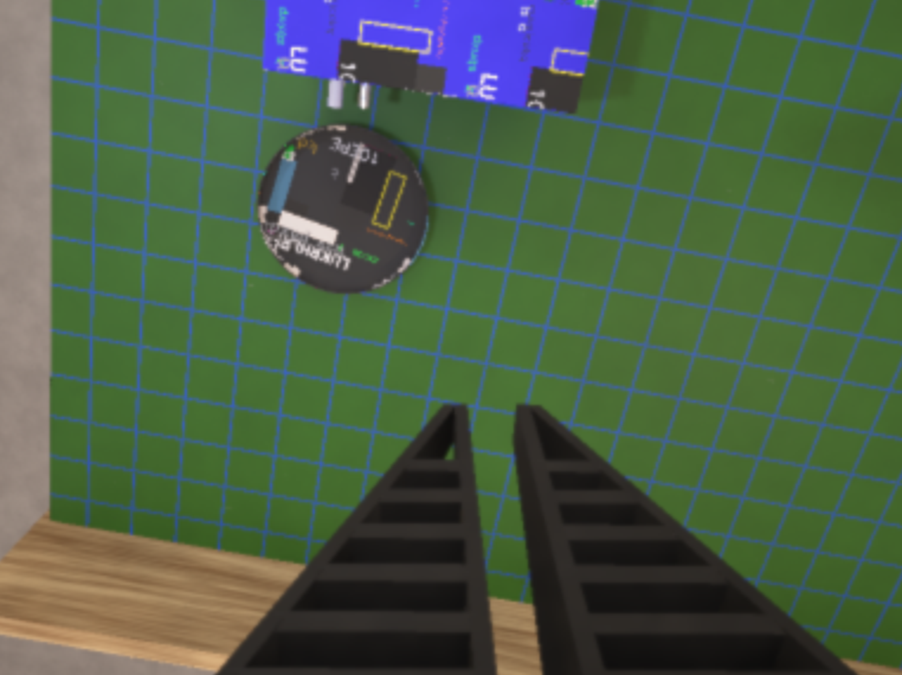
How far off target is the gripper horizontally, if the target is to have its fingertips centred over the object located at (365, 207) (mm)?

116

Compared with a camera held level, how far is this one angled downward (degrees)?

67

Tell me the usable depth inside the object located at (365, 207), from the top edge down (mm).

13

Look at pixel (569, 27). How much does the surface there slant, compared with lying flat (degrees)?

0

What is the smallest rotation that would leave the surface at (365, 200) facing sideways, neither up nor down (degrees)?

90

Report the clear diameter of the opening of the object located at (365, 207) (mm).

143

